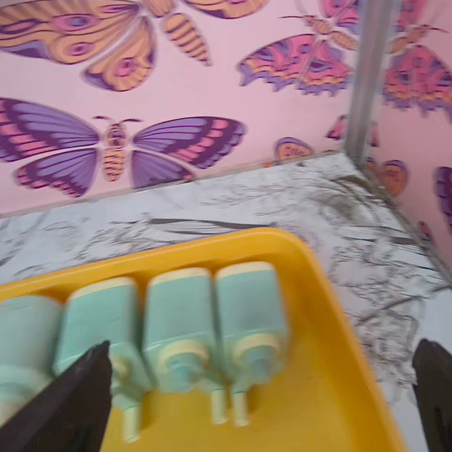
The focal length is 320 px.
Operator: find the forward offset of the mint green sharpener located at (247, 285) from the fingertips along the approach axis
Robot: about 139 millimeters
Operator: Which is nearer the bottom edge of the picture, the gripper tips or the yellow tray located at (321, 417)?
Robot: the yellow tray located at (321, 417)
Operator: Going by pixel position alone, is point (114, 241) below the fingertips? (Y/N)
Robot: N
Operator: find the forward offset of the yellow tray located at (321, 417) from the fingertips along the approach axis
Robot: about 91 millimeters
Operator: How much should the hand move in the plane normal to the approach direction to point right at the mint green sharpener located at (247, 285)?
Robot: 15 millimeters left, then 101 millimeters down
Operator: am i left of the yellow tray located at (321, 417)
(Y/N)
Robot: Y
